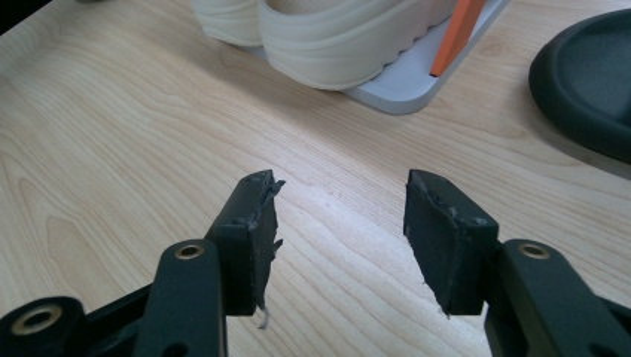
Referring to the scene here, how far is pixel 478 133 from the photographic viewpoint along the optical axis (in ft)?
0.635

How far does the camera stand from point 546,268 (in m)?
0.062

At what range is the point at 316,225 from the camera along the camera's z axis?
0.186m

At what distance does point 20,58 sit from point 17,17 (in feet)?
0.377

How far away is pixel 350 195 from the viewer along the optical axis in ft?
0.626

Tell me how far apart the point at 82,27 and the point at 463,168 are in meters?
0.427

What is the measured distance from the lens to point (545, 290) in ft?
0.185

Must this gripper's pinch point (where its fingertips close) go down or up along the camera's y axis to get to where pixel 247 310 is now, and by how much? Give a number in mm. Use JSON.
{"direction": "down", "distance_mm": 25}

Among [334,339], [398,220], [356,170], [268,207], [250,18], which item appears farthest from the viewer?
[250,18]

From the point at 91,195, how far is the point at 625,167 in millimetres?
331

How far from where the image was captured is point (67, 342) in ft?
0.166

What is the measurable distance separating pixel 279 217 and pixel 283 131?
65mm

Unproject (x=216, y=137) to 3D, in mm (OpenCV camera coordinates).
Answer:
(-72, -30, 236)

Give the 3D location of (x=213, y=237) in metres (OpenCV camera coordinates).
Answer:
(-0.023, 0.013, 0.073)

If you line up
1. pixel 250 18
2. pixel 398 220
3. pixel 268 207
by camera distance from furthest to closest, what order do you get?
pixel 250 18 > pixel 398 220 > pixel 268 207

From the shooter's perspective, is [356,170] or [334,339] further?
[356,170]

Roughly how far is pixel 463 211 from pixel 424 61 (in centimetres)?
16.8

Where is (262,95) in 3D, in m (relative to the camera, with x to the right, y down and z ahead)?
(-0.040, -0.063, 0.248)

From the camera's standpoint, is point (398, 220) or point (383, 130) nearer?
point (398, 220)

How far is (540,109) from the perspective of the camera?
179mm

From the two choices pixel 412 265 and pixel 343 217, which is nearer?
pixel 412 265

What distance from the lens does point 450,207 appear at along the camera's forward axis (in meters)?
0.078

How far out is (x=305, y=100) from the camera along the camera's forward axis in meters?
0.236

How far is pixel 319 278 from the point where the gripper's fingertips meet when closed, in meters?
0.075

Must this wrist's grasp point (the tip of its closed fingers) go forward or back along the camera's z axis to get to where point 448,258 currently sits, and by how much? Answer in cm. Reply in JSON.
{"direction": "back", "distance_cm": 3.6}

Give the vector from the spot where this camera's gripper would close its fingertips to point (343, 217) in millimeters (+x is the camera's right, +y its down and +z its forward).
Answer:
(7, 16, 72)

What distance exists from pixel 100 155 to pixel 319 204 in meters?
0.185
